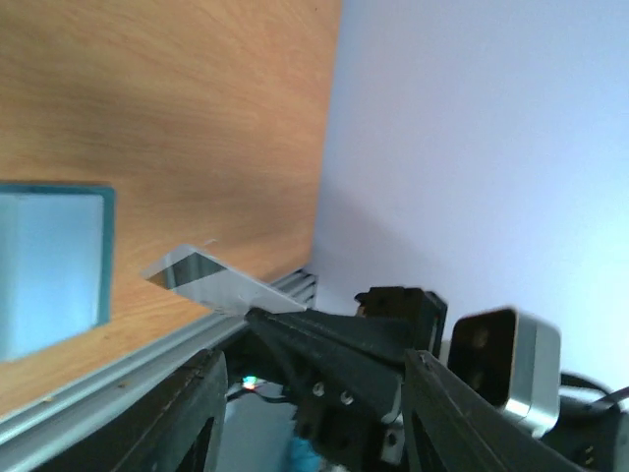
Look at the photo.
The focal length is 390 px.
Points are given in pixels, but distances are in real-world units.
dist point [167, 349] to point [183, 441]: 34.9 centimeters
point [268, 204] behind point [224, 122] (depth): 13.8 centimeters
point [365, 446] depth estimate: 19.8 centimeters
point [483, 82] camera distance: 67.4 centimeters
